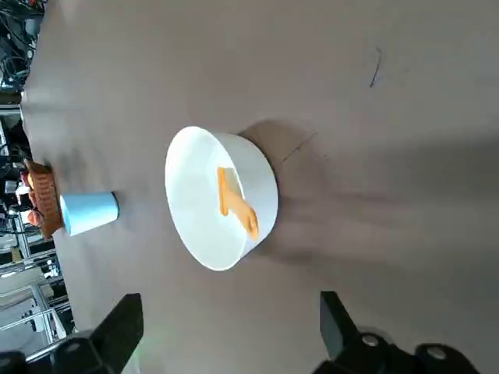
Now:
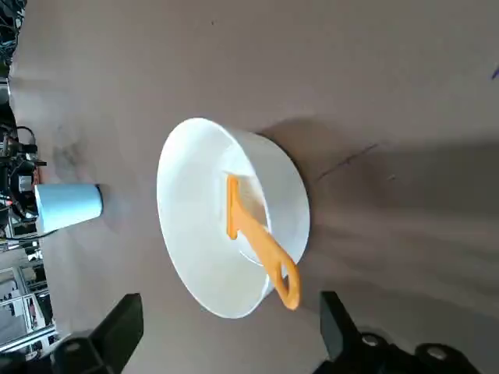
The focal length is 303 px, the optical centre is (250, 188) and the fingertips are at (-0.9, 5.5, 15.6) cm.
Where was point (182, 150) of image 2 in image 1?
[183, 152]
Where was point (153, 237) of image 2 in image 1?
[164, 230]
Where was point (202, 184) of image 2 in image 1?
[200, 178]
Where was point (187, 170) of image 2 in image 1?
[187, 167]
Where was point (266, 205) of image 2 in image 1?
[240, 182]
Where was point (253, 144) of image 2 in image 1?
[230, 141]
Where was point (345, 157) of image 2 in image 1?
[297, 144]
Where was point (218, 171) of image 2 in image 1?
[211, 167]
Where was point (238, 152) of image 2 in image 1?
[224, 149]
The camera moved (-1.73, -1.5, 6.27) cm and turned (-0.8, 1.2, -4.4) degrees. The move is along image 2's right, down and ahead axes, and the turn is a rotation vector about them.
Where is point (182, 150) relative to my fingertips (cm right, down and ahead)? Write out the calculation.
Match in image 1: (183, 152)
Lens distortion: small
Without the rotation = (183, 152) rotated by (0.8, -1.2, 4.4) degrees = (179, 142)
Parallax in y = 142 - 150 = -8 px, too small to triangulate
Depth by eye ~ 21.3 cm
Right of the camera = (x - centre x) * depth / focal length = (182 - 250) * 21.3 / 303 = -4.8 cm
Down from the camera = (y - centre y) * depth / focal length = (150 - 188) * 21.3 / 303 = -2.7 cm
Offset = (right, down, depth) - fingertips = (-4.8, -2.7, 21.3) - (-0.9, 5.5, 15.6) = (-3.9, -8.2, 5.7) cm
Would the fingertips close on that exact spot? no
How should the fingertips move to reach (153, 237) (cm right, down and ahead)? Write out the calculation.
Match in image 1: (164, 230)
Lens distortion: small
Without the rotation = (164, 230) rotated by (0.8, -1.2, 4.4) degrees = (154, 219)
Parallax in y = 219 - 237 = -18 px
Pixels from centre = 219 - 188 = 31 px
Depth = (focal length * move down - pixels from centre * move ahead) / parallax = (303 * (-1.5) - 31 * 6.27) / (-18) = (-454.5 - 194.37) / (-18) = -648.87 / (-18) = 36.0 cm
Right of the camera = (x - centre x) * depth / focal length = (153 - 250) * 36.0 / 303 = -11.5 cm
Down from the camera = (y - centre y) * depth / focal length = (237 - 188) * 36.0 / 303 = 5.8 cm
Offset = (right, down, depth) - fingertips = (-11.5, 5.8, 36.0) - (-0.9, 5.5, 15.6) = (-10.6, 0.3, 20.4) cm
Would the fingertips close on that exact spot? no
